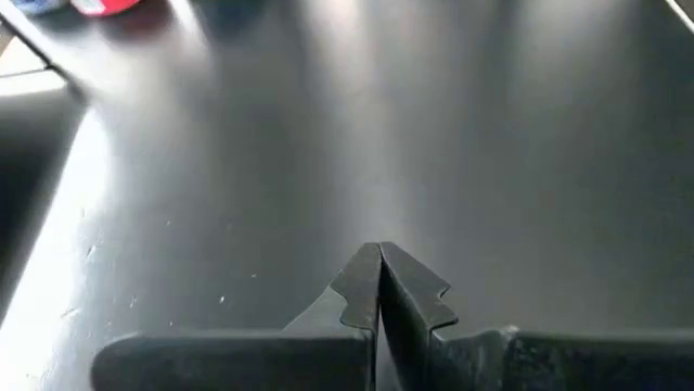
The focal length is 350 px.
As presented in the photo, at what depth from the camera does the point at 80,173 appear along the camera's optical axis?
9.85 inches

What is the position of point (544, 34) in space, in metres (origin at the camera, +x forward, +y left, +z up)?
(0.262, -0.147, 0.124)

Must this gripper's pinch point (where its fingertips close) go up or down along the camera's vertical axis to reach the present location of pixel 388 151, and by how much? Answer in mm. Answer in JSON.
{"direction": "up", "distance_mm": 50}

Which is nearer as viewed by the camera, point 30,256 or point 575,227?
point 575,227

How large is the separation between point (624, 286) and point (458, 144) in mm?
114

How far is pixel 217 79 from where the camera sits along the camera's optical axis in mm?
282

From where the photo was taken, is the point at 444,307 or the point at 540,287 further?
the point at 540,287

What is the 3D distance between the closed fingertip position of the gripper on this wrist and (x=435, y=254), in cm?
8.9

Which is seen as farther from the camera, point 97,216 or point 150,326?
point 97,216

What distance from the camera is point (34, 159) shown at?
0.864 feet

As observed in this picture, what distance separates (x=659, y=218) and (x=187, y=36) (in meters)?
0.374

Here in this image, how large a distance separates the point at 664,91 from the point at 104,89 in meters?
0.415

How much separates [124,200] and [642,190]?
0.317m

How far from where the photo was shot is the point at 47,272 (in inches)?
8.43

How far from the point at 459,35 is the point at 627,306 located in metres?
0.213

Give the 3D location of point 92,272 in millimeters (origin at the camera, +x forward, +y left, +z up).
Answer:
(210, 155, -44)

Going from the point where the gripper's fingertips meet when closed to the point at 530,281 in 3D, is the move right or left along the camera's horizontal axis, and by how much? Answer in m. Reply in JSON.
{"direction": "right", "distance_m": 0.082}

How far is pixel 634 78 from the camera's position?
23.1 cm

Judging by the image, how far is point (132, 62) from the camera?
12.08 inches

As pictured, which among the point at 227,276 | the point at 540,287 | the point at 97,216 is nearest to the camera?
the point at 540,287

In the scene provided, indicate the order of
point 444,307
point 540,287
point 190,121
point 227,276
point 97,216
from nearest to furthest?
point 444,307 < point 540,287 < point 227,276 < point 97,216 < point 190,121

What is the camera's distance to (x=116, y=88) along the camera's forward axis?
292mm

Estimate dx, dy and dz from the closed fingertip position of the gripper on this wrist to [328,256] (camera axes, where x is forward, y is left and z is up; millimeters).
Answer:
(88, 22, -13)

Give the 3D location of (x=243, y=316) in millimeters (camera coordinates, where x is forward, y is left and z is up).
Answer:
(187, 56, -62)

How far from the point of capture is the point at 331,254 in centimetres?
19.8

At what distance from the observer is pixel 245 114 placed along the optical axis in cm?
25.9

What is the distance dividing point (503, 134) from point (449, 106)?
0.040 meters
